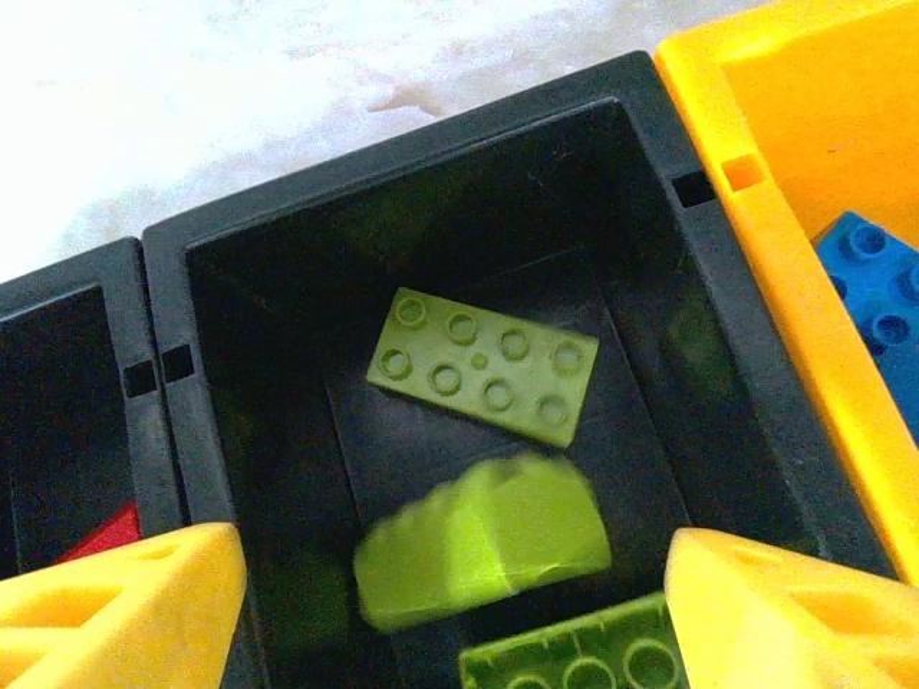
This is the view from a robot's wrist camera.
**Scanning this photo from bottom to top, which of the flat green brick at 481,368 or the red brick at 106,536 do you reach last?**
The flat green brick.

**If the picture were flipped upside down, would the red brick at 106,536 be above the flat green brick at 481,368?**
Yes.

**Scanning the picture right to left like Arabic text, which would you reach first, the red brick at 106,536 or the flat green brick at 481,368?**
The flat green brick.

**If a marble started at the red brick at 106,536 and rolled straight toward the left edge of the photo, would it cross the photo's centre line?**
No.

